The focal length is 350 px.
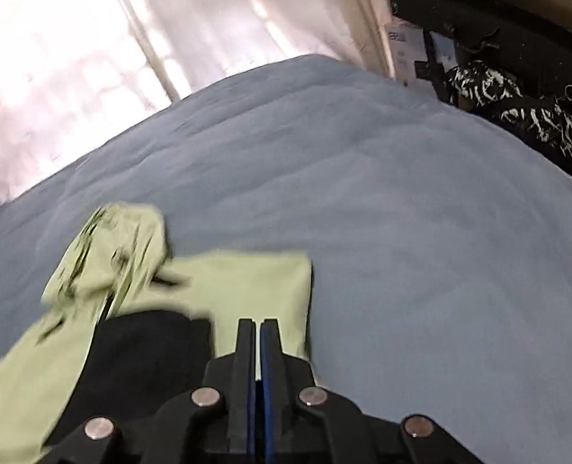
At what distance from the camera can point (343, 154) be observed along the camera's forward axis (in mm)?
595

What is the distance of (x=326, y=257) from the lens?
0.432 metres

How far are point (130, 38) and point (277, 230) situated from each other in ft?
3.498

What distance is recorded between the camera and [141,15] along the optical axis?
99.4 centimetres

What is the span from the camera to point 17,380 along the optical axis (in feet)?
1.293

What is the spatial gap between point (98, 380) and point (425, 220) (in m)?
0.474

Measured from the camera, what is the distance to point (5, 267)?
0.698 metres

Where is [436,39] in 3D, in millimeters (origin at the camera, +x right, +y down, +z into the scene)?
(502, -621, 910)

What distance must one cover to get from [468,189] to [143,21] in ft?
3.962

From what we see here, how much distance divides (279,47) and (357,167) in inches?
35.06

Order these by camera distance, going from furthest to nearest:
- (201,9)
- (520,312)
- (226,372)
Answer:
(201,9)
(520,312)
(226,372)

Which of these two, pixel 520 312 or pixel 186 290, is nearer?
pixel 520 312

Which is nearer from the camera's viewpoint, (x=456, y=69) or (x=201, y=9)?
(x=456, y=69)

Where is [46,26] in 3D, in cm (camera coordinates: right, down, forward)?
(-87.7, -78.9, 87.4)

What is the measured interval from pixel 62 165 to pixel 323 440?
1535 mm

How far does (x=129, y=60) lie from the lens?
108.8 centimetres

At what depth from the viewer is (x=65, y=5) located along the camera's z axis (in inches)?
33.86

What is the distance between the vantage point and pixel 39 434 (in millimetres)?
313

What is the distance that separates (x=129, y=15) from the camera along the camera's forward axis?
97.5cm

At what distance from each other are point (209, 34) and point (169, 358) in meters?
1.163

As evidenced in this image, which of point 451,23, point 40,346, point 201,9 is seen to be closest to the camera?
point 40,346

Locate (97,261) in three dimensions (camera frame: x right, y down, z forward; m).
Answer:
(-0.344, 0.053, 0.557)

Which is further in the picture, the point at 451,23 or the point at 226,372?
the point at 451,23
